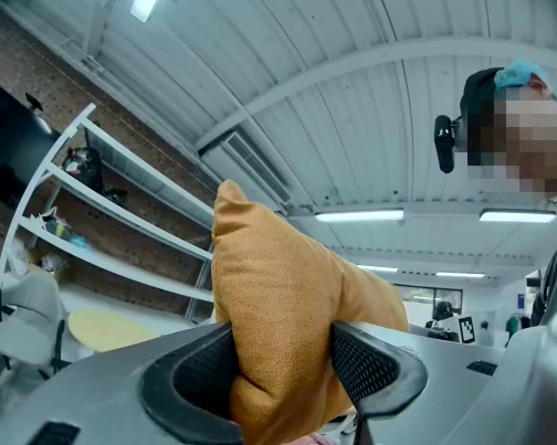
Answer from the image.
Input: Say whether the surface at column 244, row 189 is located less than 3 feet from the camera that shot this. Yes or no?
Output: No
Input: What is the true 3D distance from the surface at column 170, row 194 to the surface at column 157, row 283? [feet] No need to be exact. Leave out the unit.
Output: 3
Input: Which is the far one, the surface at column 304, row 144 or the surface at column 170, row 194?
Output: surface at column 304, row 144
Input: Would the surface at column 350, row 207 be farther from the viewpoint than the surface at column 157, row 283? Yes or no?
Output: Yes
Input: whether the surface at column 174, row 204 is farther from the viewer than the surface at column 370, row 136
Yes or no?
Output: Yes
